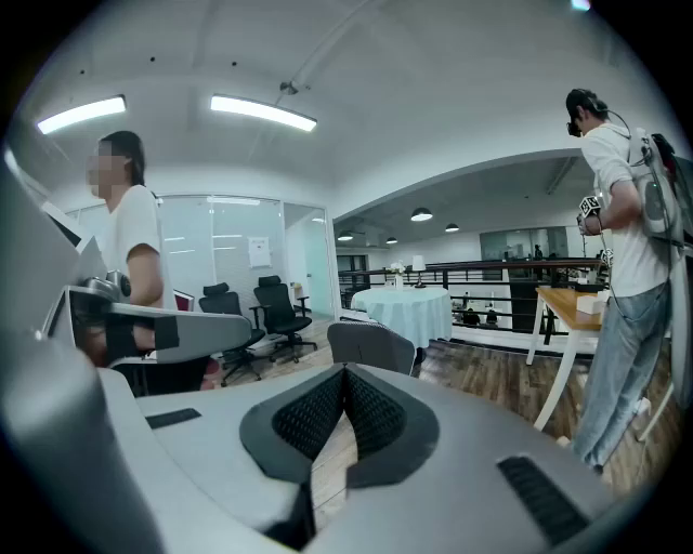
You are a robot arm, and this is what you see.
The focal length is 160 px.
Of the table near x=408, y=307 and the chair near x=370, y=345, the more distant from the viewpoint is the table.
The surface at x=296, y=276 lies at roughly 3.74 m from the camera.
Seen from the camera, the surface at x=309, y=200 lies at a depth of 2.85 m.
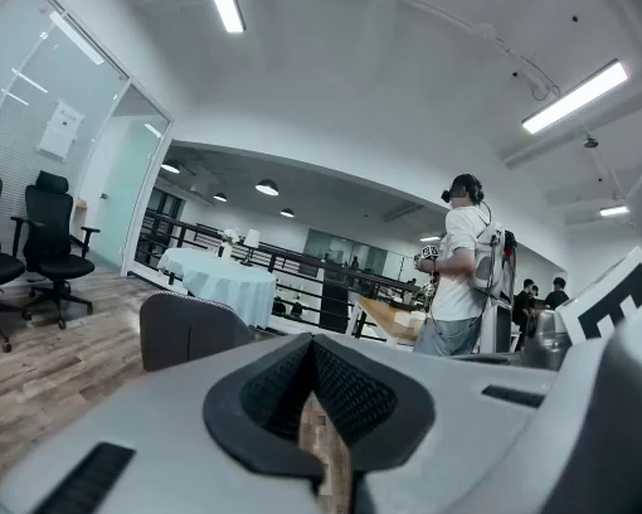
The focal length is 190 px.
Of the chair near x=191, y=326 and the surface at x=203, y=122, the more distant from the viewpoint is the surface at x=203, y=122.
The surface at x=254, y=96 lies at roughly 2.13 m from the camera.
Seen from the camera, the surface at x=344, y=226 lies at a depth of 4.81 m.
